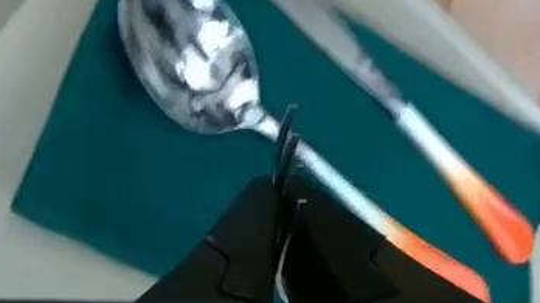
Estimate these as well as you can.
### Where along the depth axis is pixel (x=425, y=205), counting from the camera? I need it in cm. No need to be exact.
23

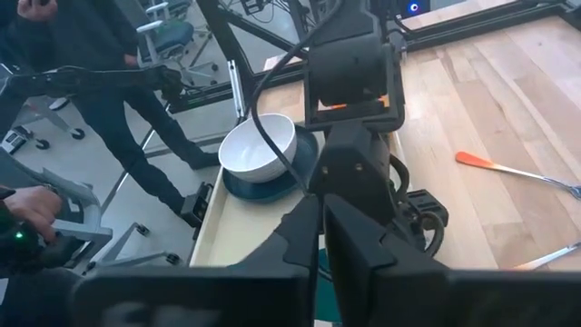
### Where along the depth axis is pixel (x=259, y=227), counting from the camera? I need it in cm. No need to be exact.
50

